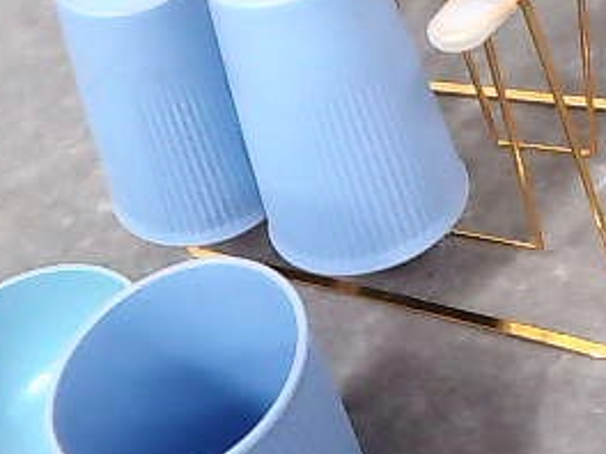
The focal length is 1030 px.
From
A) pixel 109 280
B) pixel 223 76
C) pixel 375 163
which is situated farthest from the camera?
pixel 109 280

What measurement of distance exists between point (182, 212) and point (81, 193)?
0.155 m

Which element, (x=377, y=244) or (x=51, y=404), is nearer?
(x=51, y=404)

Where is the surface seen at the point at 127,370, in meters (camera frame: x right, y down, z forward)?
(-0.057, 0.047, 0.342)

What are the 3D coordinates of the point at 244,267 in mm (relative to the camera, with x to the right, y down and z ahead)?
(-18, 12, 315)

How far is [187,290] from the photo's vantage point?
0.333 m

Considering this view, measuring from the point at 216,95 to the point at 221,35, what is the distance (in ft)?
0.145

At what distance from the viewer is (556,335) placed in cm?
38.5

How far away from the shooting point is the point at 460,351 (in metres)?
0.399

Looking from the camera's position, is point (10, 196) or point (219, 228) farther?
point (10, 196)

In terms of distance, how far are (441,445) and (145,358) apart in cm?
11.3

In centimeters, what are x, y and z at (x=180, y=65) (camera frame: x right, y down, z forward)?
(-4.4, -5.8, 38.5)

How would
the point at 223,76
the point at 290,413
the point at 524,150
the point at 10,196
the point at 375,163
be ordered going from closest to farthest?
the point at 290,413
the point at 375,163
the point at 223,76
the point at 524,150
the point at 10,196

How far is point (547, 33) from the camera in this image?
50.9cm

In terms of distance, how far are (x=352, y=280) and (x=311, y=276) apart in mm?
21

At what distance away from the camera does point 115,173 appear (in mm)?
428

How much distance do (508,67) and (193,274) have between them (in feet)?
0.779

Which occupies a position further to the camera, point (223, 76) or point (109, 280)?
point (109, 280)

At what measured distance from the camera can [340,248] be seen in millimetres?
387

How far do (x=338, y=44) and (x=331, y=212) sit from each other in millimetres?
64

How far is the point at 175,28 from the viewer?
1.241 ft

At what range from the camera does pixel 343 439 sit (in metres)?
0.321

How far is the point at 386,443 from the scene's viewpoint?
383mm
